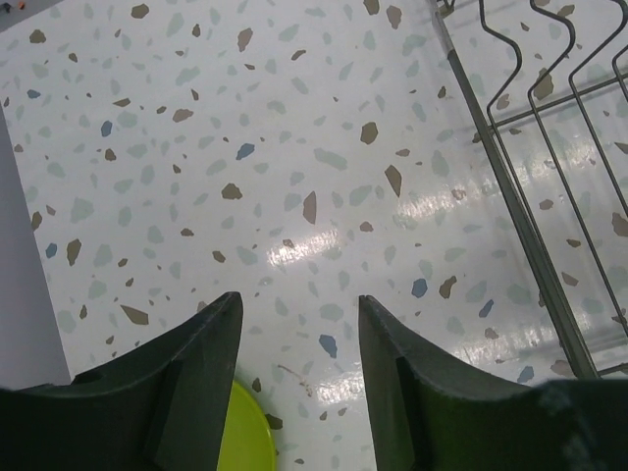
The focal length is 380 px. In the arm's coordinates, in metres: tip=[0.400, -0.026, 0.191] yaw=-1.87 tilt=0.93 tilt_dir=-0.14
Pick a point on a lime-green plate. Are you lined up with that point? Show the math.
Lime-green plate: pixel (247, 448)
Where the gripper would land if lowered vertically: (351, 281)
Error right in the image ≈ -0.088 m
Error up in the image ≈ -0.141 m
Image right, in the arm's axes = (cos(yaw), sin(yaw)) = (cos(-1.87), sin(-1.87)) = (-0.295, -0.956)
Image up, in the arm's axes = (-sin(yaw), cos(yaw)) = (0.956, -0.295)
Move = error right · image right + error up · image up = -0.088 · (-0.295, -0.956) + (-0.141) · (0.956, -0.295) = (-0.109, 0.126) m
Target = tip + move = (0.400, -0.026) + (-0.109, 0.126) = (0.291, 0.100) m
Length of the move = √((-0.109)² + 0.126²) = 0.167 m
Lined up (within 0.02 m)? 0.167 ≥ 0.02, so no
